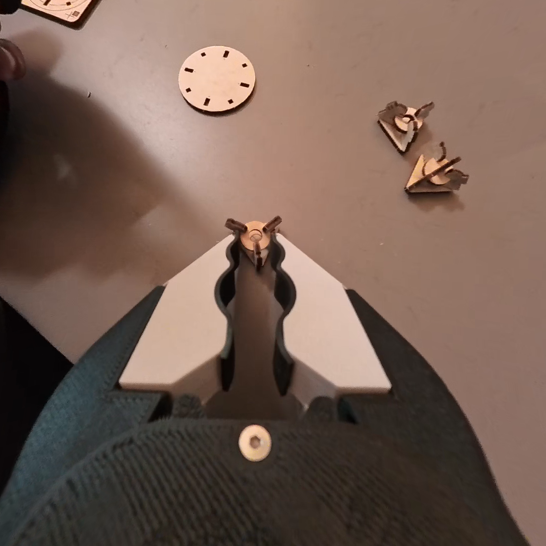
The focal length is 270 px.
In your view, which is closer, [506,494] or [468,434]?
[468,434]

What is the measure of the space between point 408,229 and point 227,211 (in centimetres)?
11.4

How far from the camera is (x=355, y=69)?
0.185 metres

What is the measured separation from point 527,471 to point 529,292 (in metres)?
0.095

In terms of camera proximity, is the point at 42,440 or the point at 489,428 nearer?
the point at 42,440

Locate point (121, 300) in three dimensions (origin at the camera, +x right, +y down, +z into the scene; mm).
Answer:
(-90, 16, 153)

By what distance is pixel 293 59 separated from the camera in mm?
184

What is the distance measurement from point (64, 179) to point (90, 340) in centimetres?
10.4

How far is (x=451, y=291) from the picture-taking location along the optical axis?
6.54 inches

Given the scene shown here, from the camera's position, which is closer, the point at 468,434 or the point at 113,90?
the point at 468,434

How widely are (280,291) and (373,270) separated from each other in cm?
8.0

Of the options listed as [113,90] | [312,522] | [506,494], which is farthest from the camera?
[113,90]

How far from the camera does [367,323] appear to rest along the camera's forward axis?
83 mm

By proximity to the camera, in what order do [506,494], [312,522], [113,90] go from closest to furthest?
1. [312,522]
2. [506,494]
3. [113,90]

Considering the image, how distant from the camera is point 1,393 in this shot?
0.133 meters

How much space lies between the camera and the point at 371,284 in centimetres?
16.4

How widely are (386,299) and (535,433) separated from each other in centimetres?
10.1

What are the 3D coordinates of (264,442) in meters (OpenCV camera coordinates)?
(-0.002, 0.033, 0.053)

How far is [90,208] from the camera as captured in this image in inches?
6.29

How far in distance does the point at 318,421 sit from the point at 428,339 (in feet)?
0.426

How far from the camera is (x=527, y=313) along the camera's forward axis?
167mm

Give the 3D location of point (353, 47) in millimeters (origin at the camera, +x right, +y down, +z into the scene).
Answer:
(58, -163, 188)

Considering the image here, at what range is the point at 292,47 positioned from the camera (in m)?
0.185
